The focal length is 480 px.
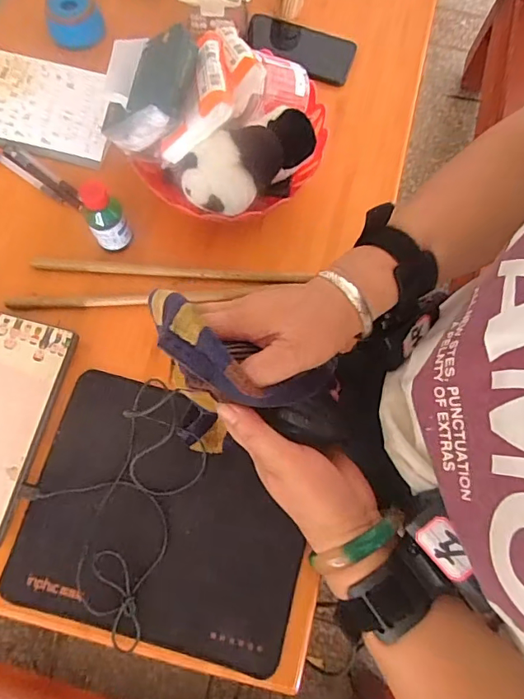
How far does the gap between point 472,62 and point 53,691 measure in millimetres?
1878

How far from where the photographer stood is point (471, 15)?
1589 millimetres

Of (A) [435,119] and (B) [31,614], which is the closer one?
(B) [31,614]

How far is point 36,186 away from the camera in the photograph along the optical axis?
623mm

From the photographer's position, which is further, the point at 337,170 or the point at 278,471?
the point at 337,170

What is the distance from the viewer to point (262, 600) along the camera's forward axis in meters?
0.500

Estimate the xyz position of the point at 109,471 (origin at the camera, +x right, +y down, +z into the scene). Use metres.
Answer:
(-0.167, 0.134, 0.521)

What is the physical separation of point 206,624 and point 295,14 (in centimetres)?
81.4

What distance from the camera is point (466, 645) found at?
0.901 ft

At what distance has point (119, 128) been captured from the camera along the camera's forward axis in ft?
1.679

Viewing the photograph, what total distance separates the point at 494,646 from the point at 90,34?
32.25 inches

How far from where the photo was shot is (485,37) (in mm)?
1348

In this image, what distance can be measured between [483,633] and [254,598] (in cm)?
28.0

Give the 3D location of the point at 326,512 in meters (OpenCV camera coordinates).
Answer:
(0.040, 0.100, 0.292)

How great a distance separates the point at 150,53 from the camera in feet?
1.679

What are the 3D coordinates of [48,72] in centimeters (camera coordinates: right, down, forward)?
(-28.9, -37.5, 64.5)

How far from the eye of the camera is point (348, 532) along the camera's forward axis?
0.291 m

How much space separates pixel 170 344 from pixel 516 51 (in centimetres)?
147.1

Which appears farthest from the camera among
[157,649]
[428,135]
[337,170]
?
[428,135]

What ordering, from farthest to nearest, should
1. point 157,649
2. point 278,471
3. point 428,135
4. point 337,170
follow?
point 428,135, point 337,170, point 157,649, point 278,471

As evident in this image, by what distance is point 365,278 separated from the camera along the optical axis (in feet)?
1.045

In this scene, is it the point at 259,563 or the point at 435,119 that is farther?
the point at 435,119

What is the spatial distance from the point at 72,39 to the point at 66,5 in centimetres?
3.9
